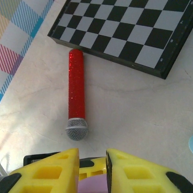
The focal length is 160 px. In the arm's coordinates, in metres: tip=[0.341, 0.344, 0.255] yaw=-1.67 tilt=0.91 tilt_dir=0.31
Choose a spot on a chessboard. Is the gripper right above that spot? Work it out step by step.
Chessboard: pixel (132, 28)
Where the gripper would land: (151, 154)
Offset right in the picture ~ 0.004 m
Offset up in the picture ~ 0.256 m
Picture right, in the arm's axes = (cos(yaw), sin(yaw)) = (cos(-1.67), sin(-1.67)) = (-0.099, -0.995)
Picture up, in the arm's axes = (-sin(yaw), cos(yaw)) = (0.995, -0.099)
Move = offset right * picture right + offset up * picture up = 0.004 * (-0.099, -0.995) + 0.256 * (0.995, -0.099) = (0.254, -0.029) m
Goal = tip + move = (0.341, 0.344) + (0.254, -0.029) = (0.595, 0.315) m
Length of the move = sqrt(0.254**2 + (-0.029)**2) = 0.256 m
Lined up (within 0.02 m)? 0.256 >= 0.02, so no
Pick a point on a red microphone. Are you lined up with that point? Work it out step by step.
Red microphone: pixel (76, 92)
Where the gripper would land: (151, 154)
Offset right in the picture ~ -0.145 m
Offset up in the picture ~ 0.141 m
Picture right, in the arm's axes = (cos(yaw), sin(yaw)) = (cos(-1.67), sin(-1.67)) = (-0.099, -0.995)
Picture up, in the arm's axes = (-sin(yaw), cos(yaw)) = (0.995, -0.099)
Move = offset right * picture right + offset up * picture up = -0.145 * (-0.099, -0.995) + 0.141 * (0.995, -0.099) = (0.155, 0.130) m
Goal = tip + move = (0.341, 0.344) + (0.155, 0.130) = (0.496, 0.474) m
Length of the move = sqrt(0.155**2 + 0.130**2) = 0.202 m
Lined up (within 0.02 m)? 0.202 >= 0.02, so no
